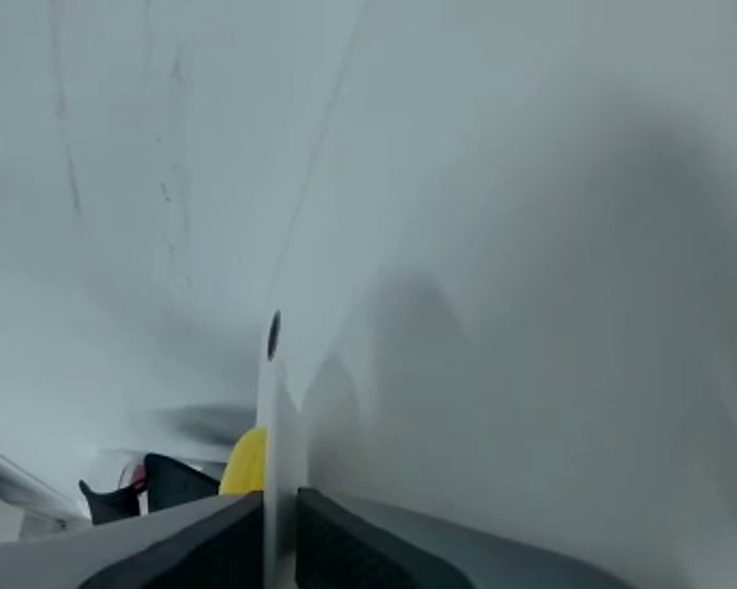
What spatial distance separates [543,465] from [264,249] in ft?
1.49

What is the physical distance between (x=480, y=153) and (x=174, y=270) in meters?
0.49

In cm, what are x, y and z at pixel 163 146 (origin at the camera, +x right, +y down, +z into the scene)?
(-23.6, -18.8, 32.8)

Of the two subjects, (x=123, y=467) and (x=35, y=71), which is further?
(x=123, y=467)

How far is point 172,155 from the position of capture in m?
0.34

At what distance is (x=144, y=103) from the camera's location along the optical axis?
28.8 cm

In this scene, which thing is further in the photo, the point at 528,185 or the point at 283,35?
the point at 283,35

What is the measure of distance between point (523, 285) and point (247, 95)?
1.173ft

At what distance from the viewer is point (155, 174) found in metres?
0.35

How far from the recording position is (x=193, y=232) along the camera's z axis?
41.8 centimetres

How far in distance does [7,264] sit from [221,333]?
17.17 inches

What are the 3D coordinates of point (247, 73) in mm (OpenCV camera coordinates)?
(-116, -241, 301)

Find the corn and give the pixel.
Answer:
(243, 463)

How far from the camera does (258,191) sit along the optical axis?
400mm

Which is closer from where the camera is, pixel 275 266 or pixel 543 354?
pixel 543 354

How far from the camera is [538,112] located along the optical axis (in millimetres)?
88

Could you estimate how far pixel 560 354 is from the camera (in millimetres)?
73

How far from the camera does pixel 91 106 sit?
26.6 cm
